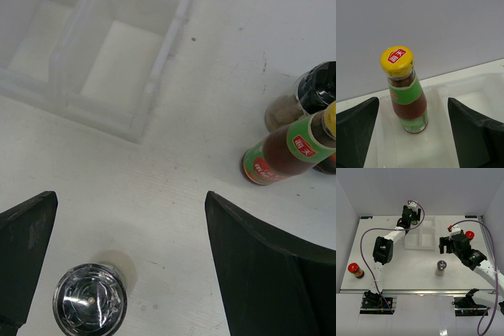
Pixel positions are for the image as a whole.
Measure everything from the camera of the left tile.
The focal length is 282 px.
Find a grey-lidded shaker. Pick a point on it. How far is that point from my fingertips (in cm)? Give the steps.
Where the fingertips would meet: at (129, 199), depth ≈ 14.9 cm
Grey-lidded shaker: at (90, 301), depth ≈ 22.8 cm
Forward = object depth - fingertip depth = 22.8 - 14.9 = 7.9 cm
Right of the fingertips ≈ -3.6 cm
Down from the fingertips ≈ 9.2 cm
Straight-line distance = √(forward² + right² + down²) = √(7.9² + (-3.6)² + 9.2²) = 12.6 cm
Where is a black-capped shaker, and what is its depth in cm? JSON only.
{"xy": [313, 92], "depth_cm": 28.5}
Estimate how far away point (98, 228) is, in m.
0.372
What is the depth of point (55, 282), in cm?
36.1
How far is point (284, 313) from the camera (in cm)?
7.0
